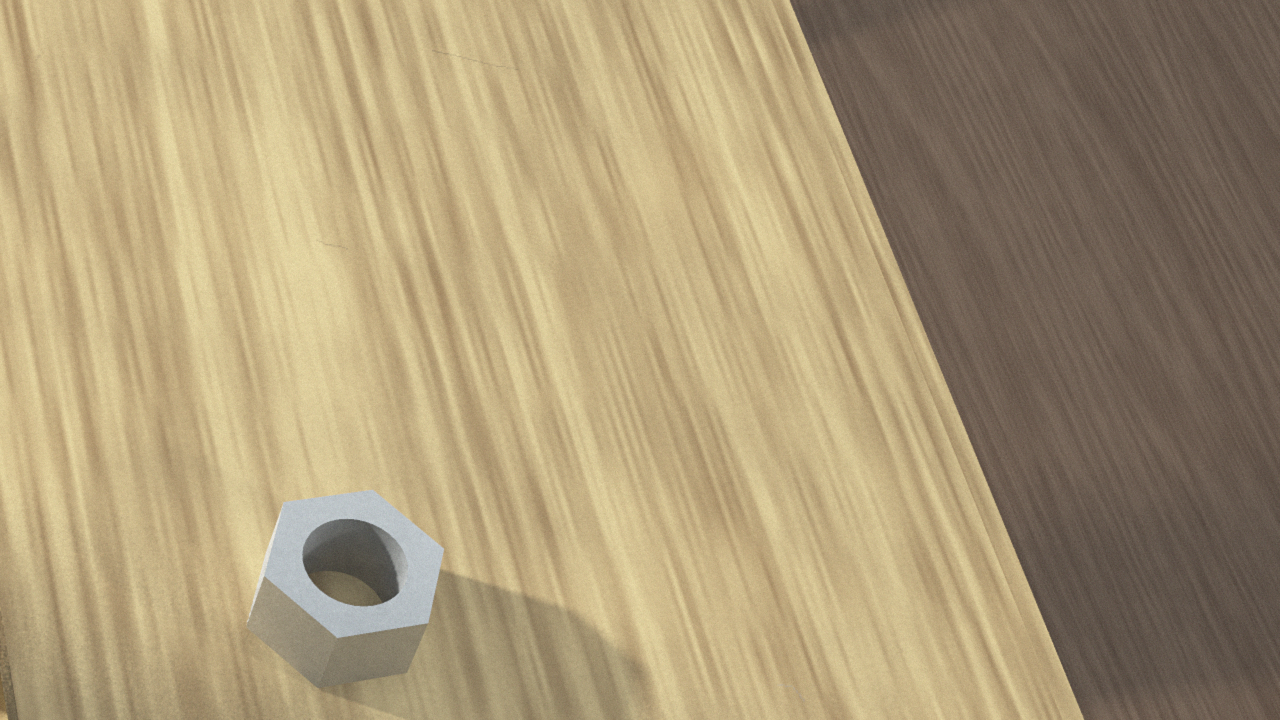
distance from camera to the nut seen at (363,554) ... 46.6cm
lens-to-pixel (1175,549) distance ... 176.2cm
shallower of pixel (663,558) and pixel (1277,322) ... pixel (663,558)
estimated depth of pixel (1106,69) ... 204.2cm
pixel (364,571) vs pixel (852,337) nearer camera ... pixel (364,571)
